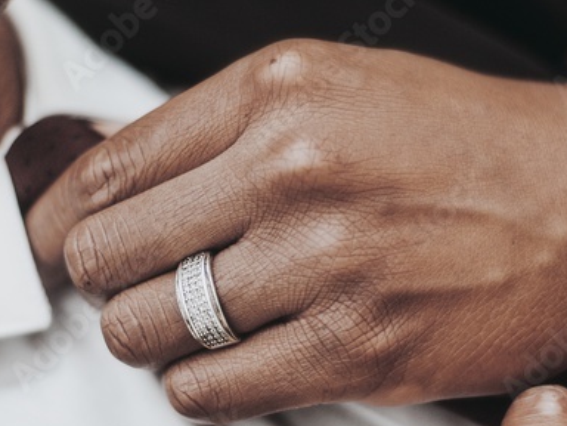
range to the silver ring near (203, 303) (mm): 276
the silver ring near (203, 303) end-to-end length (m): 0.021
